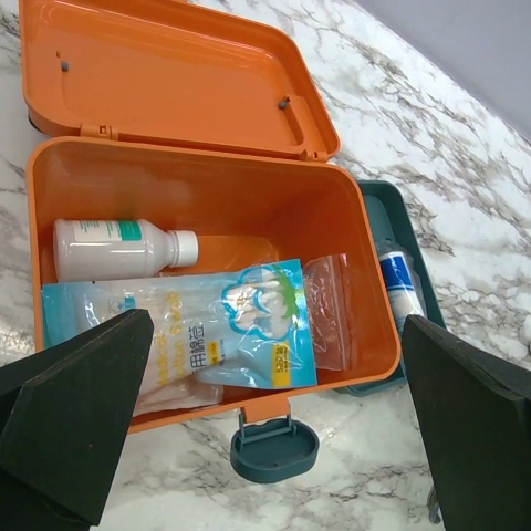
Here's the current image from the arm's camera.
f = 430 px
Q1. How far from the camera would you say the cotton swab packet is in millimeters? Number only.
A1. 302

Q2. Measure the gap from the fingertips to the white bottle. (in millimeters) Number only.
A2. 193

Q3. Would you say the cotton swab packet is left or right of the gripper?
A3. left

